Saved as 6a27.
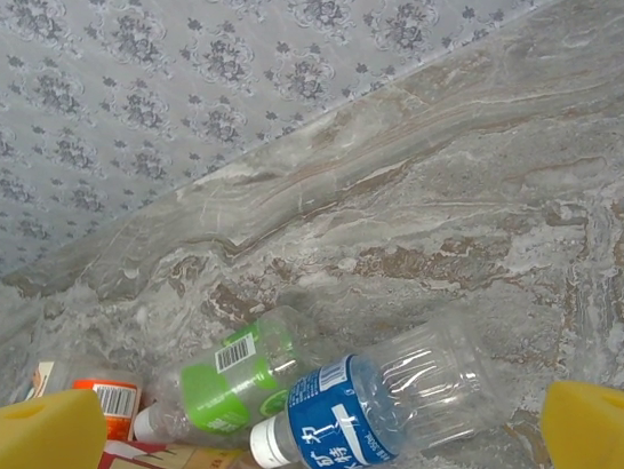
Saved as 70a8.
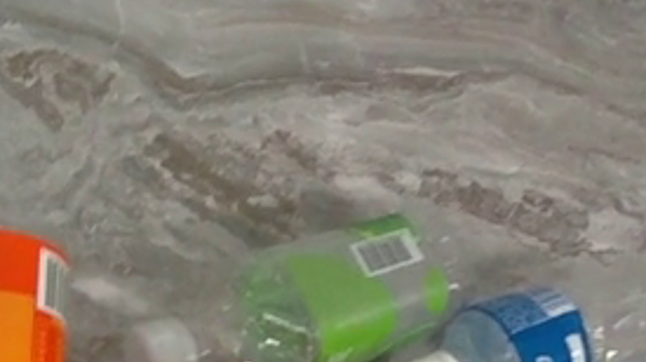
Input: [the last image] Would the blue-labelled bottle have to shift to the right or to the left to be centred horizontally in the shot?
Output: Left
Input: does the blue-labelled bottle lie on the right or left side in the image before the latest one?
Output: Right
